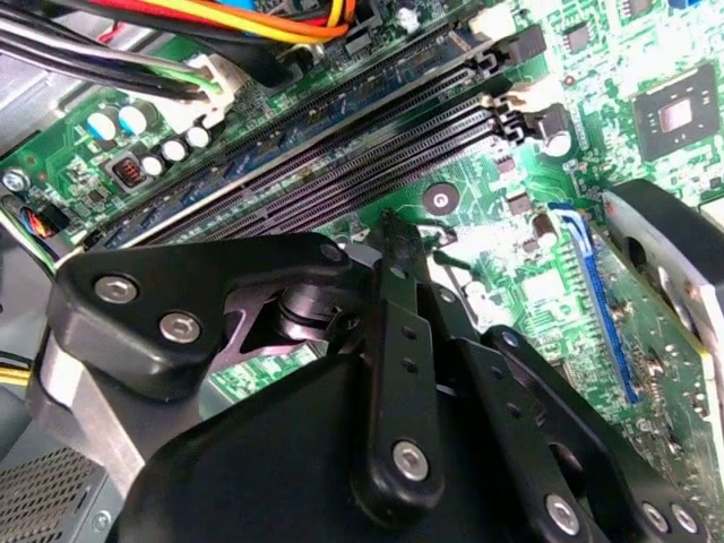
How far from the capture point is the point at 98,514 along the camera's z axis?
142 millimetres

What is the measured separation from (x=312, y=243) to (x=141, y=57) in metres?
0.054

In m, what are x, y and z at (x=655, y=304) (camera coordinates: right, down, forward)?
(0.069, 0.008, 0.103)

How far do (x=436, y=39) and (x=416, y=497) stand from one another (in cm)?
10.4

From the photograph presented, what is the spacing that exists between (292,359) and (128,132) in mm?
108

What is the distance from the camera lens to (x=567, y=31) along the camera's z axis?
4.70 inches

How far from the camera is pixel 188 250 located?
0.290 ft

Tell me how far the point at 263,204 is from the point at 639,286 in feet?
0.367

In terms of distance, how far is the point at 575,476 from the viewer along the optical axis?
0.093m

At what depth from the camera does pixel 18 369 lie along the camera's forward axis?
15.5cm

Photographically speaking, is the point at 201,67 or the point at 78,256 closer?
the point at 78,256

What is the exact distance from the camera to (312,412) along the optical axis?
72mm

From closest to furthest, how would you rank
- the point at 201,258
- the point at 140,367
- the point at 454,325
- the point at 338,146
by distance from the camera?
1. the point at 140,367
2. the point at 201,258
3. the point at 454,325
4. the point at 338,146

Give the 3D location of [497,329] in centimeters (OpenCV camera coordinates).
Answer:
(3.7, 1.7, 12.2)

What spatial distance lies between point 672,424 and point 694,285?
0.075 m

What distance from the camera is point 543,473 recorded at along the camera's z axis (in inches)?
2.84

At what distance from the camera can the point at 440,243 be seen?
0.521ft

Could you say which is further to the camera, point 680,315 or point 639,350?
point 639,350

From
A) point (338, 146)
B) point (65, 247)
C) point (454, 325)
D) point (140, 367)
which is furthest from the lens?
point (65, 247)

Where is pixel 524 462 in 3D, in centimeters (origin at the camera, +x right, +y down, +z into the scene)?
(2.7, 3.2, 7.3)

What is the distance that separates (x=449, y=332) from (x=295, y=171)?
70 millimetres

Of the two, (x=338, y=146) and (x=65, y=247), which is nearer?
(x=338, y=146)

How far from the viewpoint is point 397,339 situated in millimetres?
88
